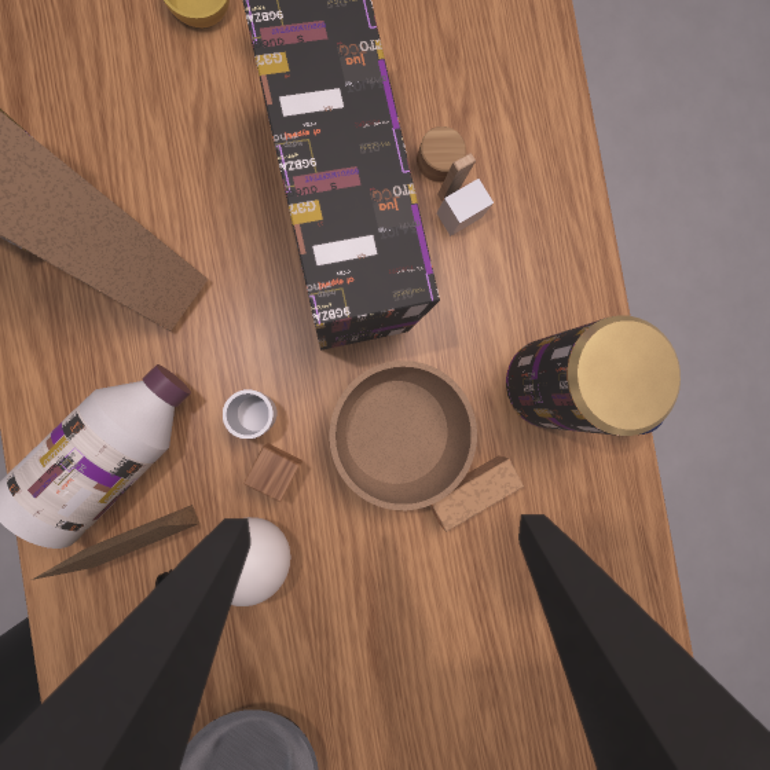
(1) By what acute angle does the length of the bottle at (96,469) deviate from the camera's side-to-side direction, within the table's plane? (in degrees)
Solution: 47 degrees
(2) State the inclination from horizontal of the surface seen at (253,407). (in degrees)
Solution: 0 degrees
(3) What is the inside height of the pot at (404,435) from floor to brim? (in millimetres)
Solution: 37 mm
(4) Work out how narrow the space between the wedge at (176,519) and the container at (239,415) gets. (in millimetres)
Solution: 66 mm
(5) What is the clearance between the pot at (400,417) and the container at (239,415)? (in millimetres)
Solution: 41 mm
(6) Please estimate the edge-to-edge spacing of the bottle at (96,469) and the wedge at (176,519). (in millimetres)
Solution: 8 mm
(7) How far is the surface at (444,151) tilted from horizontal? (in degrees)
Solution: 0 degrees
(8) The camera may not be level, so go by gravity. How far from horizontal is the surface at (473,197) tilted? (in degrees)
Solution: 0 degrees
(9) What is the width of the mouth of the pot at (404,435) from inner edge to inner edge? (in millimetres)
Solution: 98 mm
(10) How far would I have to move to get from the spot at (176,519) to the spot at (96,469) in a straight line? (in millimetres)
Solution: 60 mm
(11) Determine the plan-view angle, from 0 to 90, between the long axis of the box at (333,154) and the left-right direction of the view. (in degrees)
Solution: 77 degrees
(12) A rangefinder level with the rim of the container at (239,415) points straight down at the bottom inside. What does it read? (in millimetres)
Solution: 34 mm
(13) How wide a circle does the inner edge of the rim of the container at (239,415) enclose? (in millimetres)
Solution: 29 mm
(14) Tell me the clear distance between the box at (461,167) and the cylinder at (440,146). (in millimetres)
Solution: 6 mm
